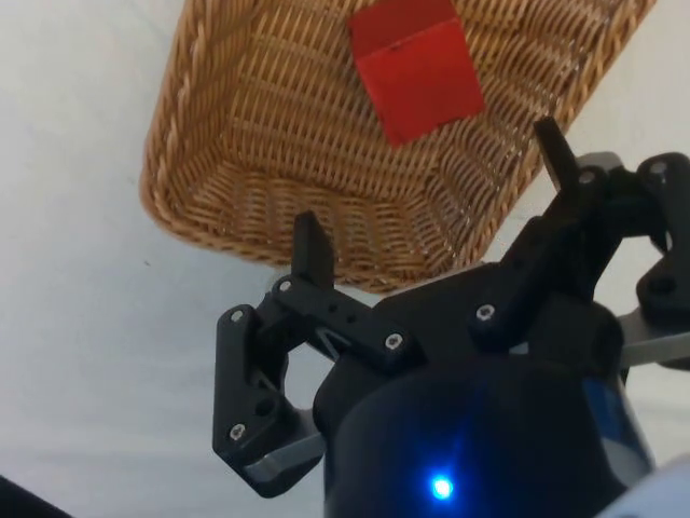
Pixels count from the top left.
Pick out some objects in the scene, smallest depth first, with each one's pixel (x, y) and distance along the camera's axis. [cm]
red cube: [413, 60], 29.3 cm
wicker basket: [264, 116], 36.7 cm

